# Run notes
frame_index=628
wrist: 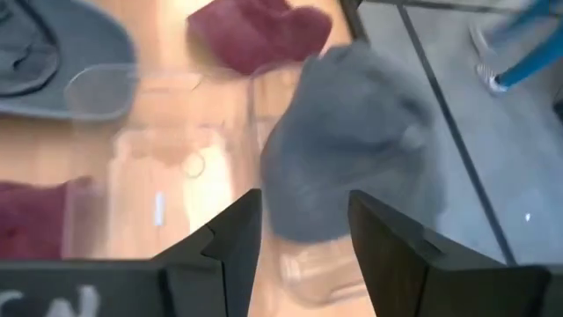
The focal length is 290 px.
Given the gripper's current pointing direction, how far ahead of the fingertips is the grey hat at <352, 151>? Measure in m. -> 0.147 meters
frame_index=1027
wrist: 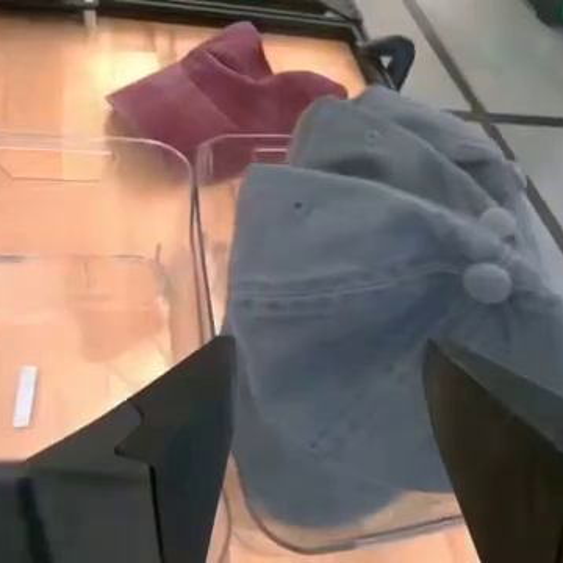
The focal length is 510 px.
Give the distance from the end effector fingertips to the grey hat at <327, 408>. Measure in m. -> 0.111 meters
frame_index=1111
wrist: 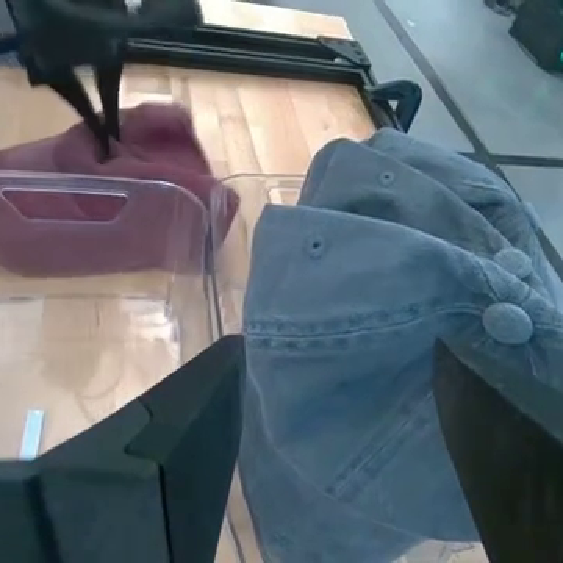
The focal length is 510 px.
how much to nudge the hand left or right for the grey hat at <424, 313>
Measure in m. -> Right: 0.035 meters
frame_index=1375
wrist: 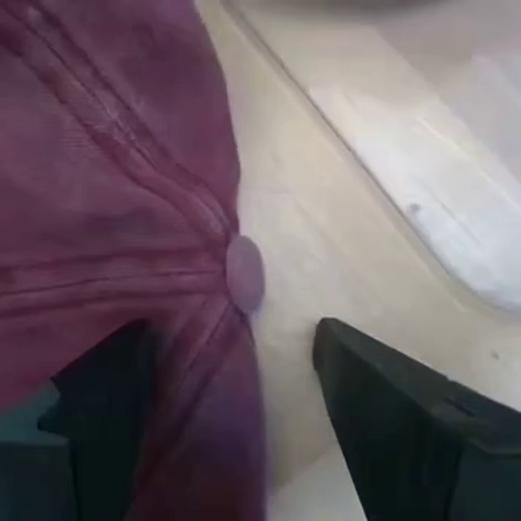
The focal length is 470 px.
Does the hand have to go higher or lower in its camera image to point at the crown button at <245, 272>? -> Up
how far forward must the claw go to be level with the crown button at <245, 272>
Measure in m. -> 0.010 meters
